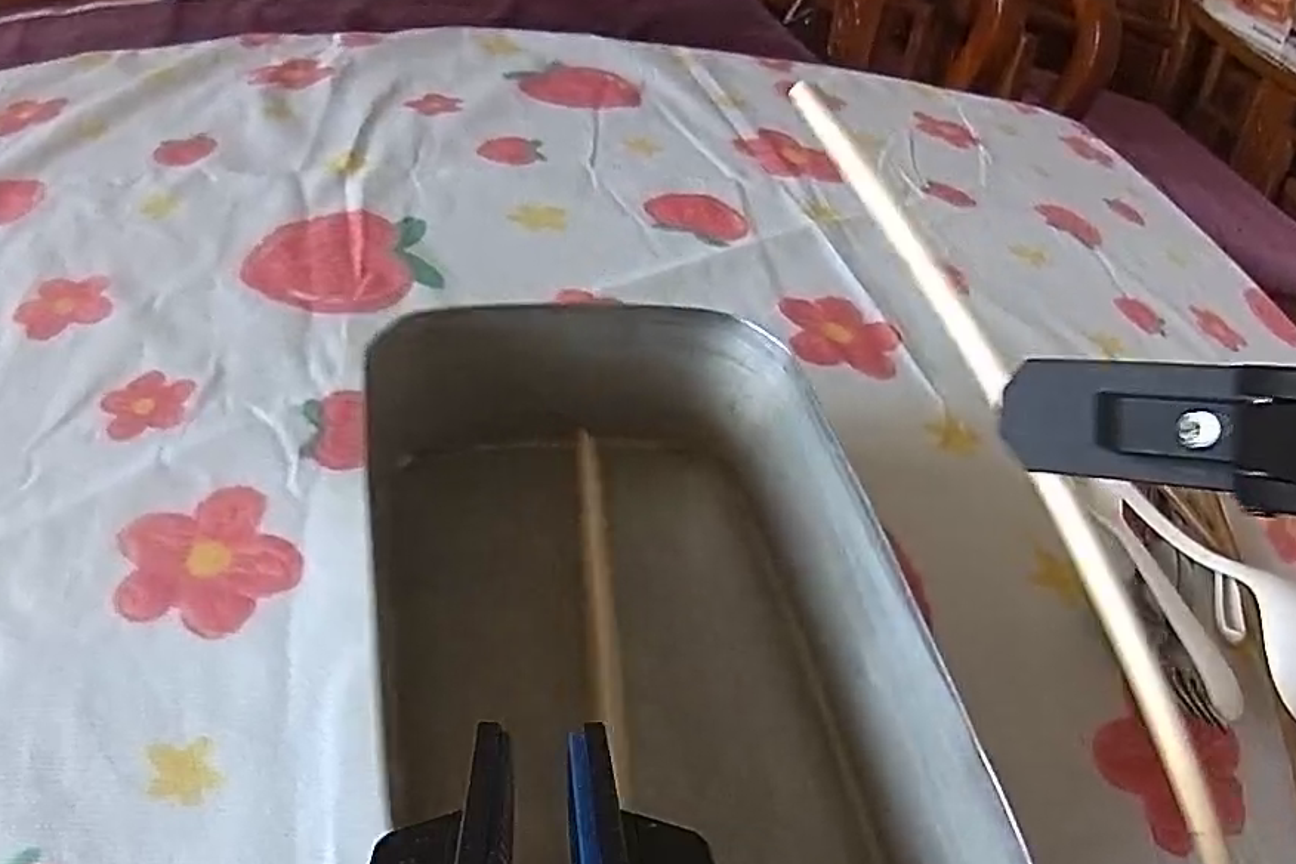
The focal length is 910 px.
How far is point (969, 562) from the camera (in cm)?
28.0
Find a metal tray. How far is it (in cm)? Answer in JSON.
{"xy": [793, 710], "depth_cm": 23.5}
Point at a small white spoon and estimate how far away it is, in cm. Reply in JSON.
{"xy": [1295, 625], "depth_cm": 23.6}
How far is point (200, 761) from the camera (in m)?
0.208
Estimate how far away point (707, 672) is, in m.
0.241
